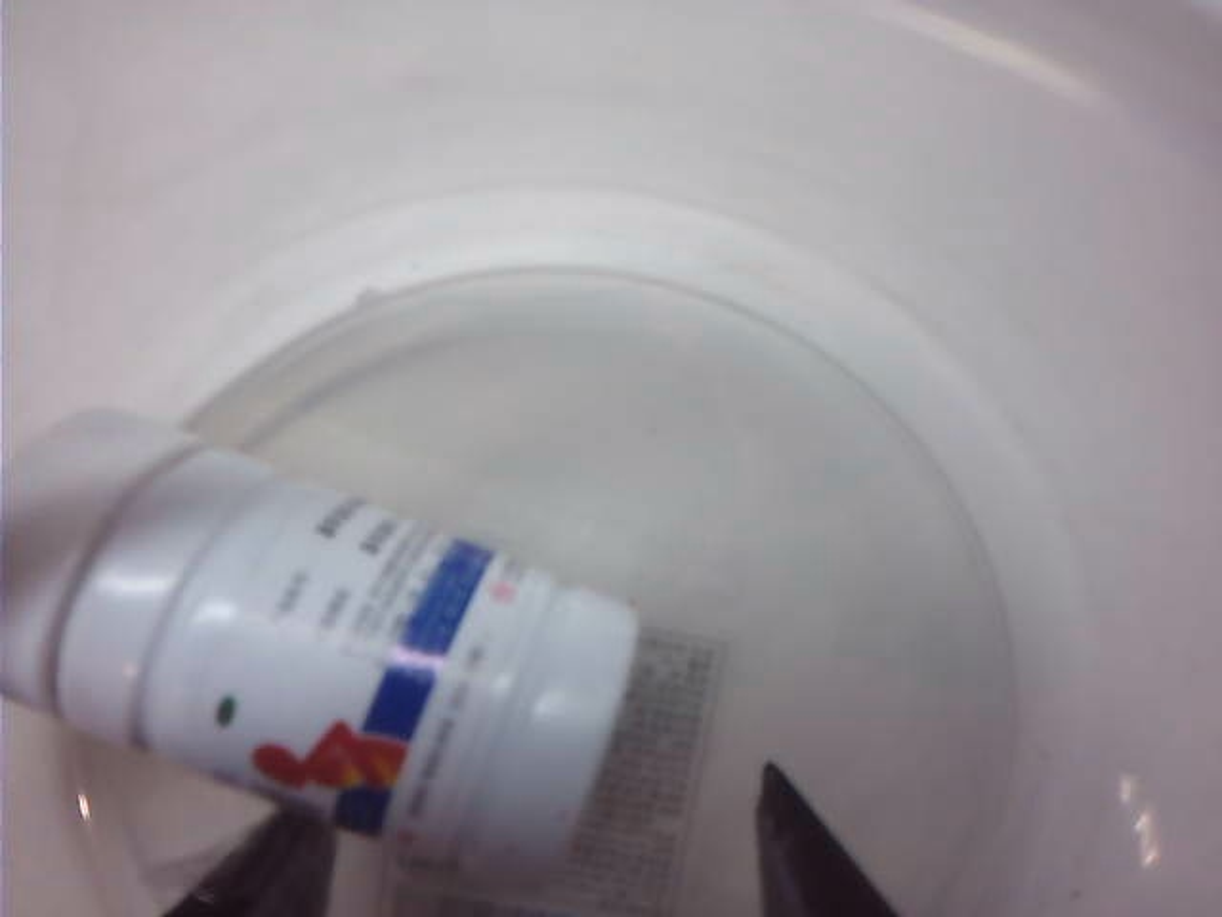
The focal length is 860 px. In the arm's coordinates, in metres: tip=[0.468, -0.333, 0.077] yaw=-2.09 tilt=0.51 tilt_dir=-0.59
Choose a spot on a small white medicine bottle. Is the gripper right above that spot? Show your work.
Small white medicine bottle: pixel (327, 669)
Where the gripper would land: (542, 808)
Offset right in the image ≈ -0.019 m
Offset up in the image ≈ 0.018 m
Image right, in the arm's axes = (cos(yaw), sin(yaw)) = (cos(-2.09), sin(-2.09)) = (-0.496, -0.868)
Image up, in the arm's axes = (-sin(yaw), cos(yaw)) = (0.868, -0.496)
Move = offset right × image right + offset up × image up = -0.019 × (-0.496, -0.868) + 0.018 × (0.868, -0.496) = (0.025, 0.008) m
Goal = tip + move = (0.468, -0.333) + (0.025, 0.008) = (0.493, -0.325) m
Length of the move = √(0.025² + 0.008²) = 0.026 m
Lined up (within 0.02 m)? 0.026 ≥ 0.02, so no
